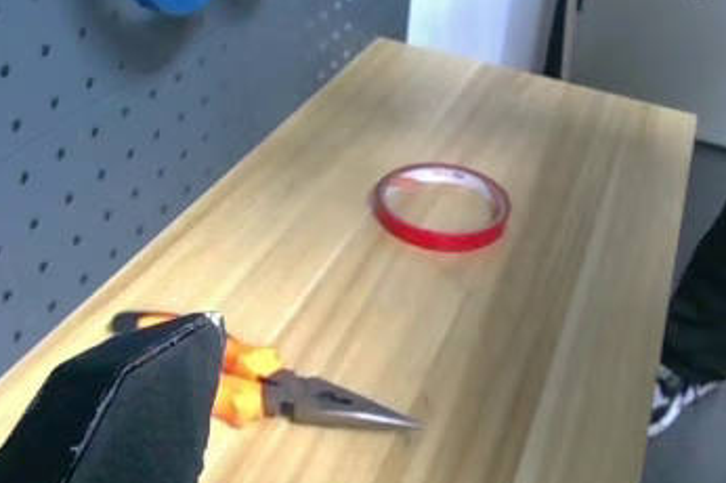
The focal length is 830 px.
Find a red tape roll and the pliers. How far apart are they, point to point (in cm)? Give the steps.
Red tape roll: pixel (408, 177), depth ~ 54.0 cm
Pliers: pixel (257, 387), depth ~ 36.8 cm
Difference in the image plane ~ 12.8 cm
Depth difference = 54.0 - 36.8 = 17.2 cm
Straight-line distance = sqrt(difference in the image plane**2 + depth difference**2) = sqrt(12.8**2 + 17.2**2) = 21.4 cm
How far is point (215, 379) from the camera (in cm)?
10.3
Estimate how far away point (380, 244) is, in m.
0.479
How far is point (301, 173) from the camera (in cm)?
52.9
